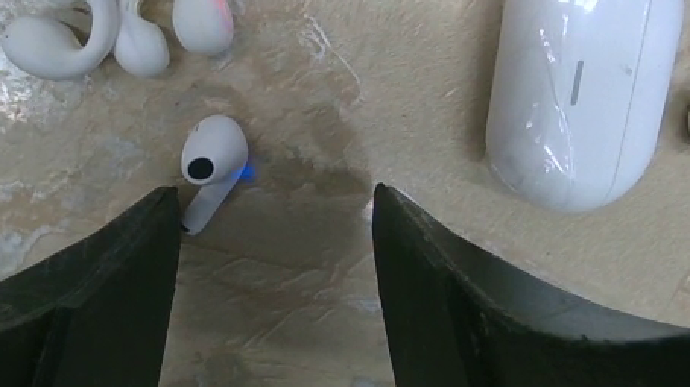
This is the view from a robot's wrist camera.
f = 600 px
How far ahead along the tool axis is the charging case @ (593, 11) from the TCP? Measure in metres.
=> 0.019
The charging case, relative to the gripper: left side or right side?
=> right
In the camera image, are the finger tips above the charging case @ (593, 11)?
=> no
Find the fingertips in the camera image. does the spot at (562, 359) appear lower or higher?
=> lower
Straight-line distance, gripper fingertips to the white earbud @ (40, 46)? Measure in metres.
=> 0.065
